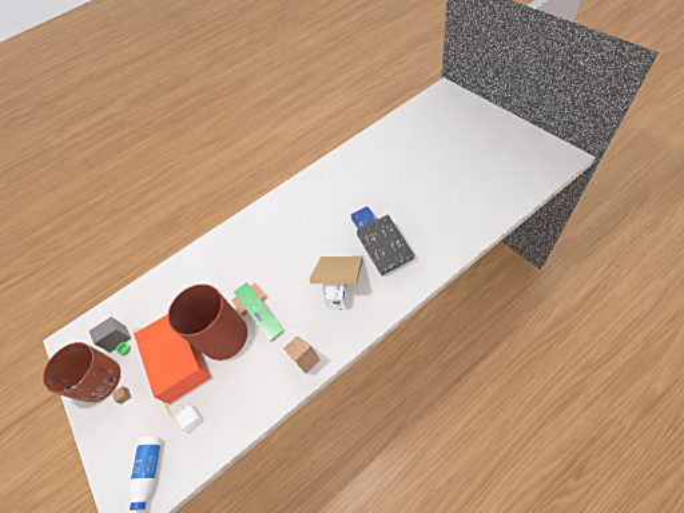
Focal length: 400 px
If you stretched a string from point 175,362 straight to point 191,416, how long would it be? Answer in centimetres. 12.7
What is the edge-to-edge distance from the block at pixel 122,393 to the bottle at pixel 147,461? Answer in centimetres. 11.9
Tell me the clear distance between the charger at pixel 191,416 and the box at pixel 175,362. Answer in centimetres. 3.0
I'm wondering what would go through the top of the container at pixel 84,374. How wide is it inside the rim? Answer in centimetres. 11.4
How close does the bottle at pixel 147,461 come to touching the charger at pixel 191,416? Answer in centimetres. 4.6
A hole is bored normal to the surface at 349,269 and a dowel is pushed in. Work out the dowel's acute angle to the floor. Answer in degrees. 55
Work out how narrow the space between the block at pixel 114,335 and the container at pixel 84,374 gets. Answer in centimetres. 1.2
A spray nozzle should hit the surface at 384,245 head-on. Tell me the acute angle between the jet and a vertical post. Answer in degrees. 14
